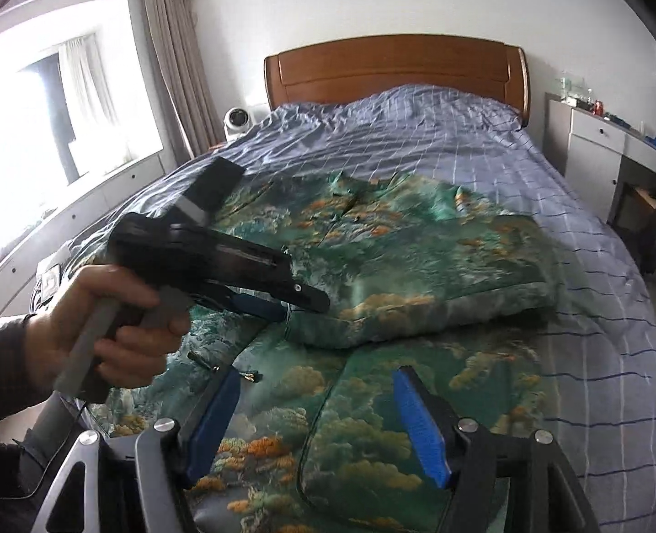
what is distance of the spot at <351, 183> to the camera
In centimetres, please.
The depth is 55.2 cm.
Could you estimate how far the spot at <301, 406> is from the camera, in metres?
Estimated at 0.192 m.
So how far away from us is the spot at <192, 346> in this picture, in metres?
0.251 m from the camera.
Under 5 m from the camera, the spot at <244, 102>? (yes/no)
Yes.
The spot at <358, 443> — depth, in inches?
The camera is 6.2 in from the spot at <358, 443>.
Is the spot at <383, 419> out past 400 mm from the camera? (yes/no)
No.
